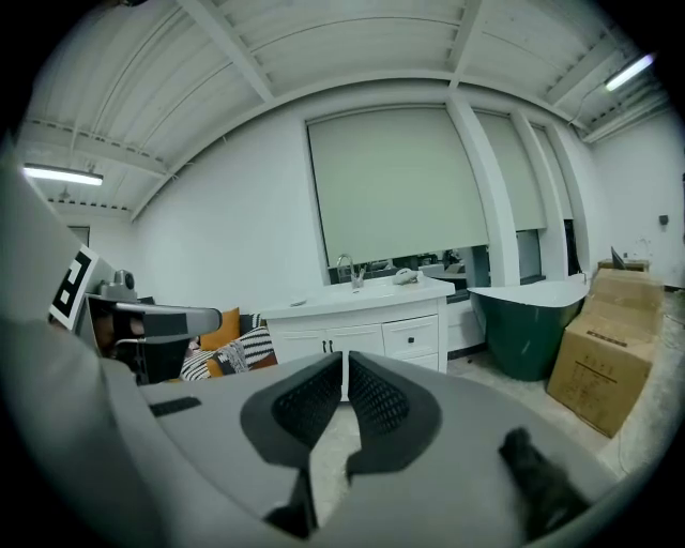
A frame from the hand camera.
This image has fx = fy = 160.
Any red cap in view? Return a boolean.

False

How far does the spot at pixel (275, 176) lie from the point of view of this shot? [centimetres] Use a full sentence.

The photo places the spot at pixel (275, 176) at a depth of 132 cm.

